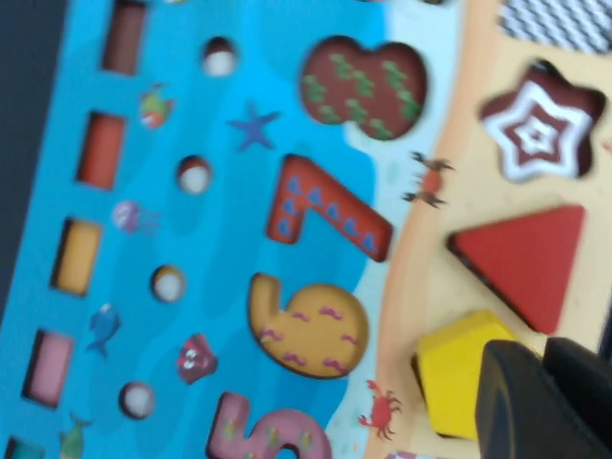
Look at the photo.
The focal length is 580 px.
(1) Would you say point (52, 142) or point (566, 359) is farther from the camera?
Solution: Point (52, 142).
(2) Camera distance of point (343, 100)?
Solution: Approx. 18 cm.
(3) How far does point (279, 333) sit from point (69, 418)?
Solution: Approx. 8 cm.
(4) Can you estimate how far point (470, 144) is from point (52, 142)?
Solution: Approx. 13 cm.
